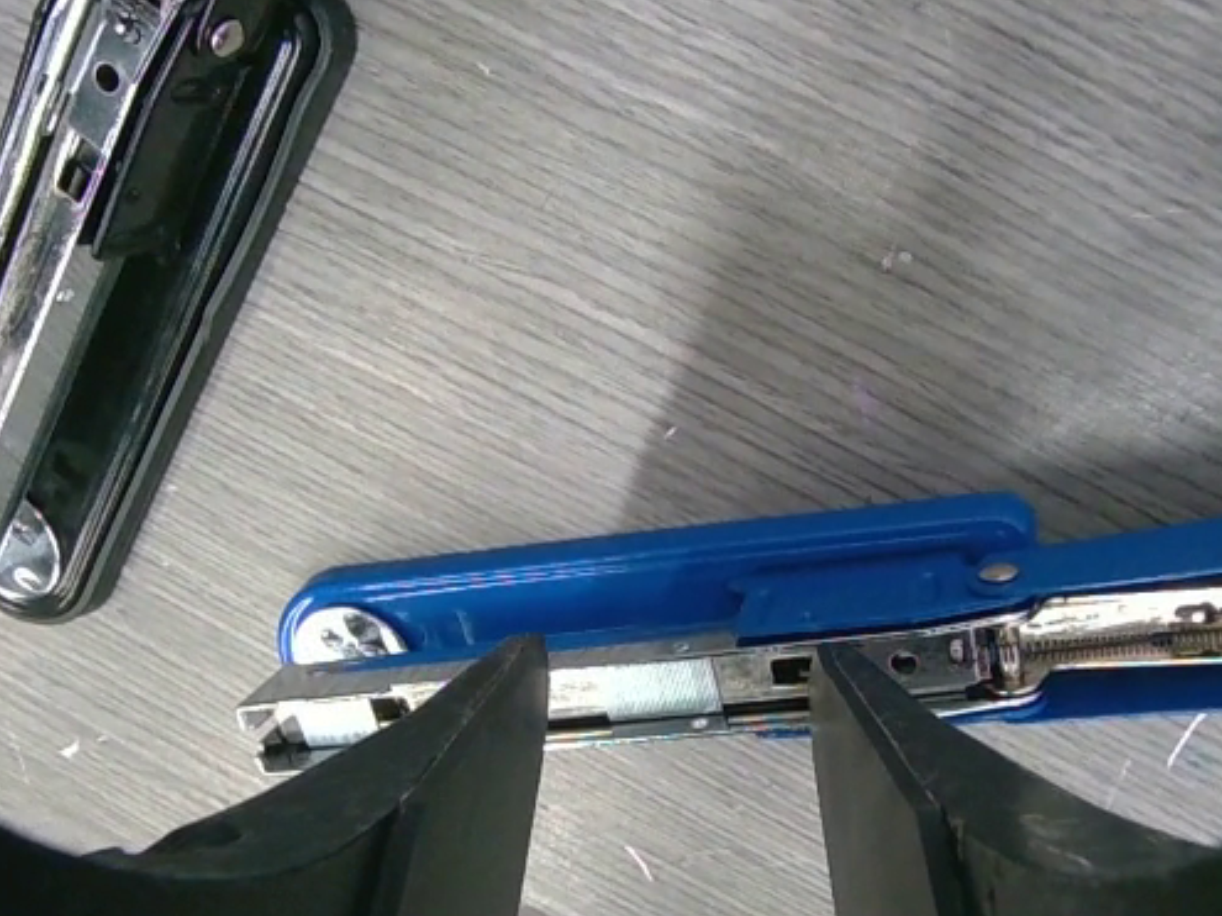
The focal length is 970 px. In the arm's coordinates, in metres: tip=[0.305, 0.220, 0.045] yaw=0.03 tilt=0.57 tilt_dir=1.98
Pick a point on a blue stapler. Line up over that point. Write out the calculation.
Blue stapler: pixel (680, 630)
Spot straight below the gripper: (691, 632)
Gap right in the picture ~ -0.003 m
Gap up in the picture ~ -0.002 m
Picture right, in the arm's axes = (cos(yaw), sin(yaw)) = (cos(0.03), sin(0.03)) = (1.000, 0.030)
Picture up, in the arm's axes = (-sin(yaw), cos(yaw)) = (-0.030, 1.000)
Move = gap right * picture right + gap up * picture up = -0.003 * (1.000, 0.030) + (-0.002) * (-0.030, 1.000) = (-0.003, -0.002) m
Target = tip + move = (0.305, 0.220) + (-0.003, -0.002) = (0.302, 0.218) m
Length of the move = sqrt((-0.003)**2 + (-0.002)**2) = 0.004 m
Lined up before the move (within 0.02 m)? 0.004 < 0.02, so yes
